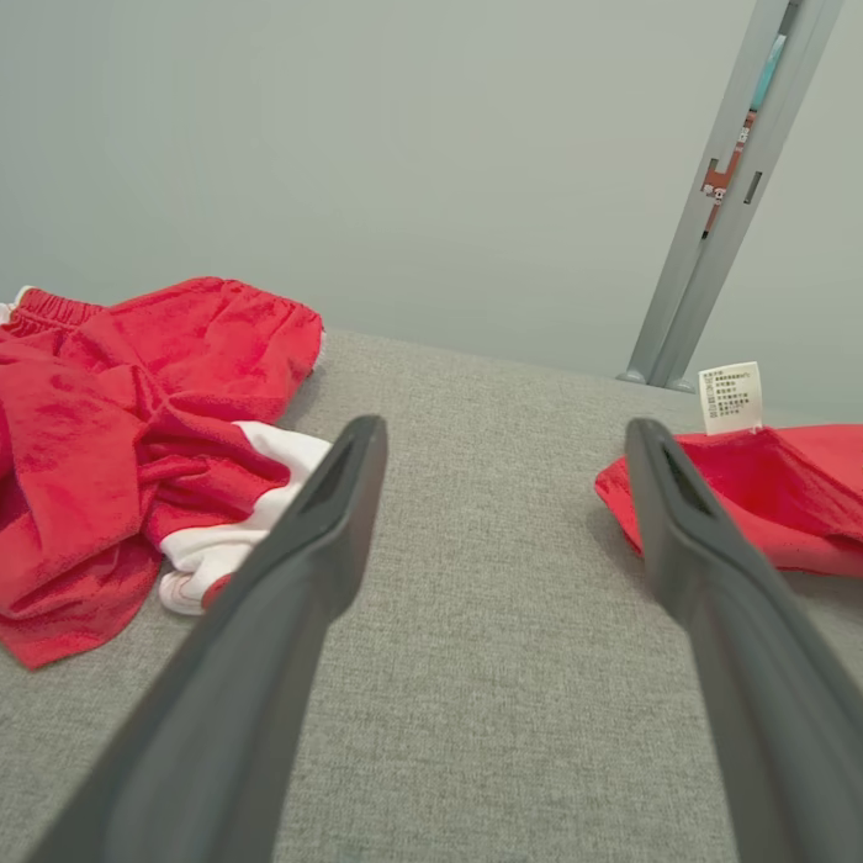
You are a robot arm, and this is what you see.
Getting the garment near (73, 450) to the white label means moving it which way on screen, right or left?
Right
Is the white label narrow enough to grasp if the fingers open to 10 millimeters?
No
